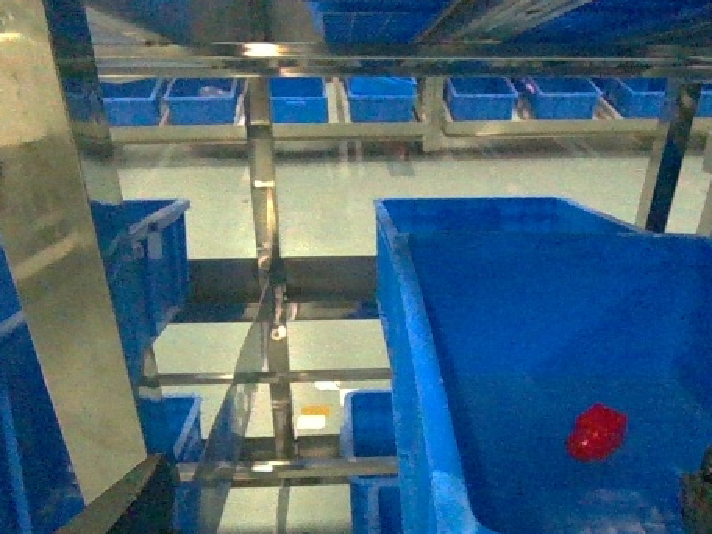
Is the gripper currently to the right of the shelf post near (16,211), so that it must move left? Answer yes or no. Yes.
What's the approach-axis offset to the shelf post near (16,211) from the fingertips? Approx. 149 mm.
